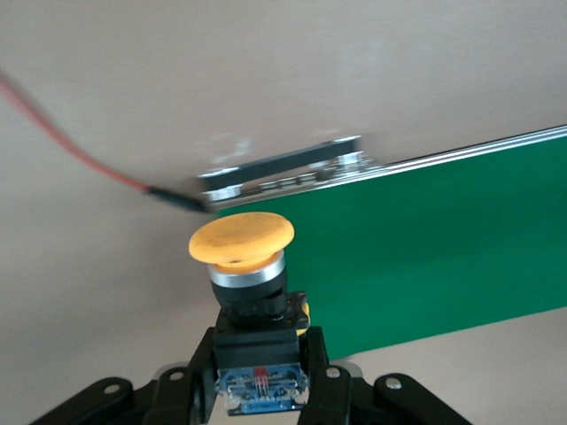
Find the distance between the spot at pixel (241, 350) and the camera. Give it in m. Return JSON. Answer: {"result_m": 0.122}
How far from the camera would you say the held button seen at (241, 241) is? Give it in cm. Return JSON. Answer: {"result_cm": 11.5}
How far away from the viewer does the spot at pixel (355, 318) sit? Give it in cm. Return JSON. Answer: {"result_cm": 28.0}
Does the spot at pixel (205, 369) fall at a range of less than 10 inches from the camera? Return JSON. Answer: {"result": true}
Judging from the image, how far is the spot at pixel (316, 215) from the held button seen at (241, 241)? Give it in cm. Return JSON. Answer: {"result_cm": 14.4}
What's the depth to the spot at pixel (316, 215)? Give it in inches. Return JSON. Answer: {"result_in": 10.0}
